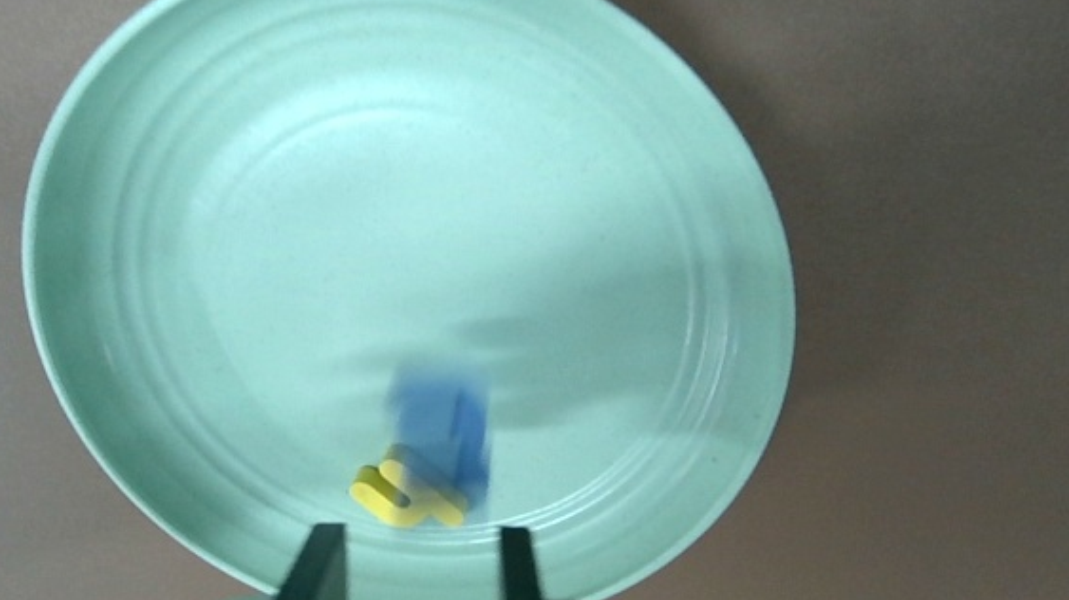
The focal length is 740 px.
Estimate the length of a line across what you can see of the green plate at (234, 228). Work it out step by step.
Physical size ≈ 19.3 cm
Opposite edges: (36, 161), (781, 400)
Size in the image = √((781 − 36)² + (400 − 161)²) = 782 px
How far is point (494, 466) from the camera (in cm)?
22.9
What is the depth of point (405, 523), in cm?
23.7
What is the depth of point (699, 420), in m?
0.202
